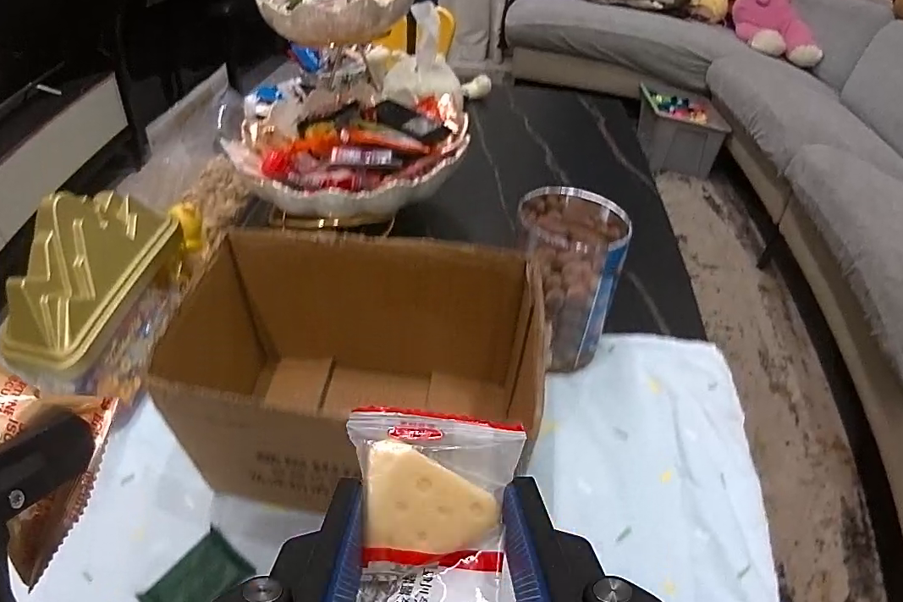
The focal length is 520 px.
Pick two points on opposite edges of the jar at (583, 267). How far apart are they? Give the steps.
True span ≈ 14.1 cm
Edge pixels: (568, 187), (598, 342)
Apparent span = √((598 − 568)² + (342 − 187)²) = 158 px
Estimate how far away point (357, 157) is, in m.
0.512
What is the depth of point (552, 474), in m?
0.403
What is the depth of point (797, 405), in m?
0.928
